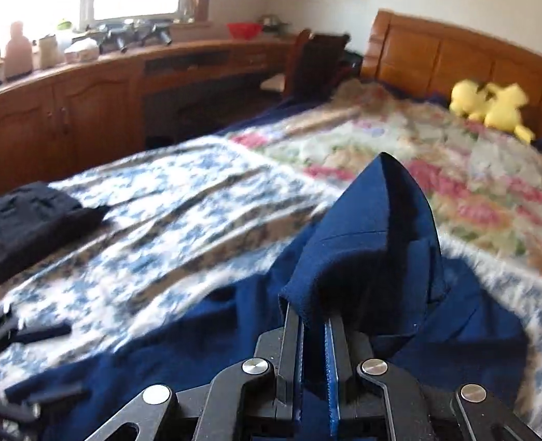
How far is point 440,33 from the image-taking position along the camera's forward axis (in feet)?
4.345

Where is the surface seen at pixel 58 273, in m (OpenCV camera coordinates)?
(-0.358, 0.086, 0.442)

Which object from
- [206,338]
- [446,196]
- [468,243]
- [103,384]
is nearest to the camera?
[103,384]

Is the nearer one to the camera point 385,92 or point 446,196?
point 446,196

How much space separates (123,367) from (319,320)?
321 millimetres

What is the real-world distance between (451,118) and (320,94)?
2.011ft

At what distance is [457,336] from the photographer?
38.5cm

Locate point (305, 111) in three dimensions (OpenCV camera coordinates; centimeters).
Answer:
(13.0, -43.1, 120.6)

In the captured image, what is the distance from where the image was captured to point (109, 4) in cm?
122.6

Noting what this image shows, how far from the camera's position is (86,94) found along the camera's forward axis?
0.970 m

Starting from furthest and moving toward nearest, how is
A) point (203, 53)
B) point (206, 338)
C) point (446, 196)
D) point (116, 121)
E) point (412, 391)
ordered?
point (203, 53) → point (116, 121) → point (446, 196) → point (206, 338) → point (412, 391)

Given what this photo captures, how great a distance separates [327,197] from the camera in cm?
66.7

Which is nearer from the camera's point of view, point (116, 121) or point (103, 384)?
point (103, 384)

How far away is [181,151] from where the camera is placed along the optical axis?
0.851 m

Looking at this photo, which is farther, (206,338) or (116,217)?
(116,217)

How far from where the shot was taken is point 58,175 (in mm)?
995

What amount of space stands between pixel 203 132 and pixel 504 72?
5.012ft

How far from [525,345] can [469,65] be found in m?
1.523

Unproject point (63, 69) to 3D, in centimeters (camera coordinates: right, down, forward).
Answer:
(-75.5, -52.0, 85.9)

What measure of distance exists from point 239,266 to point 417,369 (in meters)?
0.312

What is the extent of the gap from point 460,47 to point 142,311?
70.44 inches

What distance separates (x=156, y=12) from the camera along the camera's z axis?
1471 mm

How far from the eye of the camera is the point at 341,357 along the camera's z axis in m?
0.084
